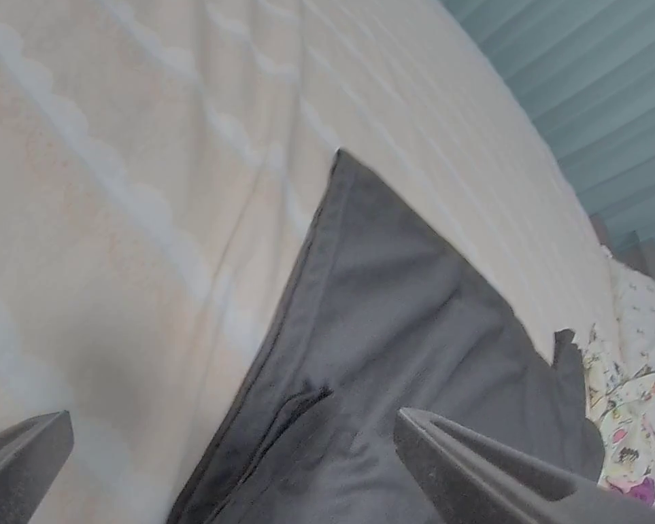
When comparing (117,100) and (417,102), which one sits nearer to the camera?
(117,100)

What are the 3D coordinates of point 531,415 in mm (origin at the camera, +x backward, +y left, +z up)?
(-331, -210, -150)

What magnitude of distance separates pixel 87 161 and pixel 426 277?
223mm

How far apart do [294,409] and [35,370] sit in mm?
102

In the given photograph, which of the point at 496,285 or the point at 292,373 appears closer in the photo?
the point at 292,373

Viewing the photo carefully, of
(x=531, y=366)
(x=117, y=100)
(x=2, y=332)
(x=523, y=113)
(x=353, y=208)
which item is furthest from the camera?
(x=523, y=113)

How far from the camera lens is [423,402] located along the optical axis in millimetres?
206

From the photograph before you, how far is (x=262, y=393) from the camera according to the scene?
0.140 meters

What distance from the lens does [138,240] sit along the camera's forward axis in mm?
128

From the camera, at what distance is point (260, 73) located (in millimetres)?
217

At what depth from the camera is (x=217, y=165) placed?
0.553 feet

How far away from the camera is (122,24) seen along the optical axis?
154 mm

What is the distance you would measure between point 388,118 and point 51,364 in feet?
1.056

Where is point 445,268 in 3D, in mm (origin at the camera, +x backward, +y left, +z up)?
(-276, -91, -5)

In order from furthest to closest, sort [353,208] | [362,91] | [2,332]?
[362,91]
[353,208]
[2,332]

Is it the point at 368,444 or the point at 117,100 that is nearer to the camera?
the point at 117,100

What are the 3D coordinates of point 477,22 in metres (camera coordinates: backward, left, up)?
(-1.254, -0.660, 0.938)

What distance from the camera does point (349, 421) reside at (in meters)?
0.164

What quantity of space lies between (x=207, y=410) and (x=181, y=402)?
0.037ft

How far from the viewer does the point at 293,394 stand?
0.149 metres

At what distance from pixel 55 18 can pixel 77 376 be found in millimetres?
185

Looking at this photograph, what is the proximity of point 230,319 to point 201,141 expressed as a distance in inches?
3.61

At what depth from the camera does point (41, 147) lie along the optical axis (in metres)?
0.108
